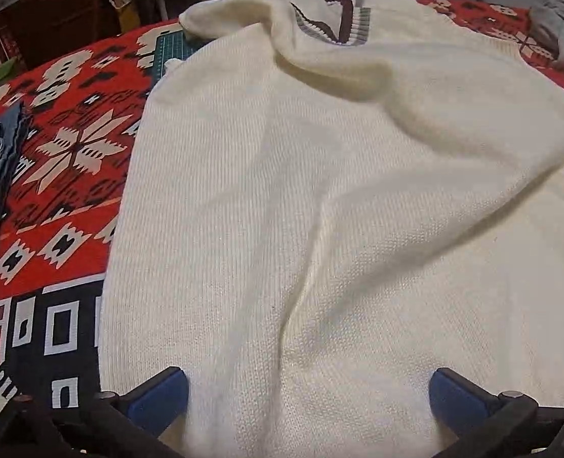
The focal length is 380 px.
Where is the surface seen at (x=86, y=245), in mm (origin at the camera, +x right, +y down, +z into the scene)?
(-118, 6, 206)

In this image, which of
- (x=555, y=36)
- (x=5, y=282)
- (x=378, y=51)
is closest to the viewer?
(x=5, y=282)

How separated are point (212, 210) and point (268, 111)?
93 mm

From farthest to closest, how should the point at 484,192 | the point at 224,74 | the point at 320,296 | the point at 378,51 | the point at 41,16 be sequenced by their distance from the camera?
1. the point at 41,16
2. the point at 224,74
3. the point at 378,51
4. the point at 484,192
5. the point at 320,296

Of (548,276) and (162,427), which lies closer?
(162,427)

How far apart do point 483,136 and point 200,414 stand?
209mm

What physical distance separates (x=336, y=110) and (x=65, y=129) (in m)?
0.23

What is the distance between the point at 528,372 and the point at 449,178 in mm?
109

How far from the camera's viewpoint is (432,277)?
167 millimetres

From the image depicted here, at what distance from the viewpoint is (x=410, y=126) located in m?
0.23

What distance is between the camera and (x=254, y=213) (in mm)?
195

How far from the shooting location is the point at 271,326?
15.1cm

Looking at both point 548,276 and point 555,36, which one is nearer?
point 548,276

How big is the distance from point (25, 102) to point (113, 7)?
1.38 metres

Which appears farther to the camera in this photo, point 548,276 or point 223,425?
point 548,276

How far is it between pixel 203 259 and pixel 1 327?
0.14 metres

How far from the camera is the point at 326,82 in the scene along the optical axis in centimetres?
26.2

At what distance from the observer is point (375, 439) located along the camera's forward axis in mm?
125

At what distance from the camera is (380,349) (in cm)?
14.7

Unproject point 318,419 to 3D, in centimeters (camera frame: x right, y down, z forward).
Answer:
(1.3, 7.3, 13.2)

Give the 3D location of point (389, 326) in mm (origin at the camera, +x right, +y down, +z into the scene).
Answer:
(46, 41, 154)

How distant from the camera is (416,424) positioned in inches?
4.99

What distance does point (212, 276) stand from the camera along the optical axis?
0.17 metres
